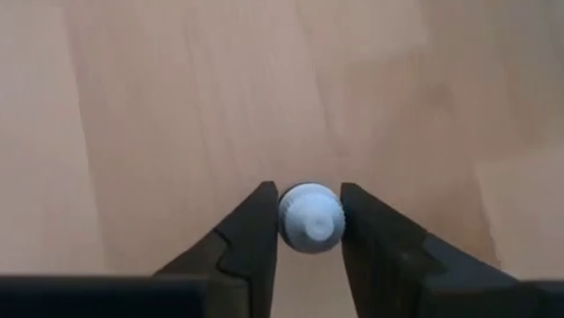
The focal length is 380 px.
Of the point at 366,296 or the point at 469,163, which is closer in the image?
the point at 366,296

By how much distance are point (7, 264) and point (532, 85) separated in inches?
8.08

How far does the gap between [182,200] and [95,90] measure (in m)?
0.055

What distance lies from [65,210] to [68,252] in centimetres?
1.6

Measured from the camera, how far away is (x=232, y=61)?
143 millimetres

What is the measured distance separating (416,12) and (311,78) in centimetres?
4.8

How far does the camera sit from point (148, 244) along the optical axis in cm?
13.8

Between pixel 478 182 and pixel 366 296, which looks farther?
pixel 478 182

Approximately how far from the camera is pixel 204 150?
140mm

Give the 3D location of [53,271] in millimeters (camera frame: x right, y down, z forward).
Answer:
(-84, 41, 139)

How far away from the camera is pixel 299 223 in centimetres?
9.0

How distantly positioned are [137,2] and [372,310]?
13.7 cm

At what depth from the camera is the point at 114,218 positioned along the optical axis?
139mm

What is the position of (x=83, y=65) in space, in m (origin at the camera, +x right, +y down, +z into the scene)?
(-0.078, -0.037, 0.145)

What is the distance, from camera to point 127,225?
139mm

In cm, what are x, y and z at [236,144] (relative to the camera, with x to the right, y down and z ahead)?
(-1.7, -0.5, 14.0)

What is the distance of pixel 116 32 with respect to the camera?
0.478ft

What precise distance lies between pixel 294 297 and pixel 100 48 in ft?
0.392

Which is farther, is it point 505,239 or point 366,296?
point 505,239

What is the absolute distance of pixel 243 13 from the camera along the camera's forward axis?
5.70 inches

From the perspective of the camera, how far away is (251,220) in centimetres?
8.0
